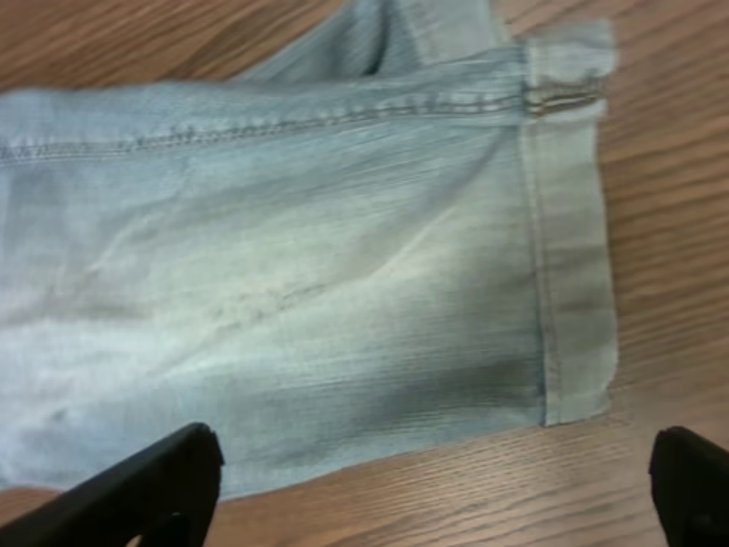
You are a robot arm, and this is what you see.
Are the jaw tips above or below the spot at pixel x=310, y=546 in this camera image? The jaw tips appear above the spot at pixel x=310, y=546 in the camera image.
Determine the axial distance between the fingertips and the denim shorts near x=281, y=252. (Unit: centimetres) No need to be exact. About 16 centimetres.
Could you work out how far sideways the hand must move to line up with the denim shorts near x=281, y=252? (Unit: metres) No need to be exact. My estimate is 0.08 metres left.
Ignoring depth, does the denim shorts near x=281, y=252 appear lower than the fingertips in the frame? No.
